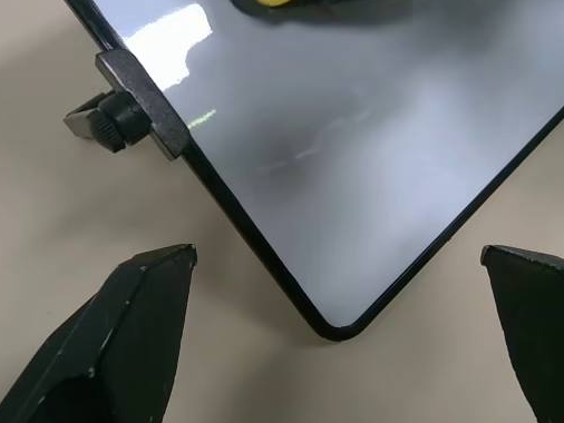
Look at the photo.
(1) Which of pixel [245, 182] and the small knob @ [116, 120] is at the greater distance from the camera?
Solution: pixel [245, 182]
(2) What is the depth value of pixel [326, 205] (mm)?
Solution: 132 millimeters
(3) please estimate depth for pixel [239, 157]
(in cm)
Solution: 12.3 centimeters
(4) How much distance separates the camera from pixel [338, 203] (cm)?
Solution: 13.4 centimeters
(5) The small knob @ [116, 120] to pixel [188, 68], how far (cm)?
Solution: 3.0 centimeters
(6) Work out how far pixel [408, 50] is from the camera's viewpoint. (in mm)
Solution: 145 millimeters
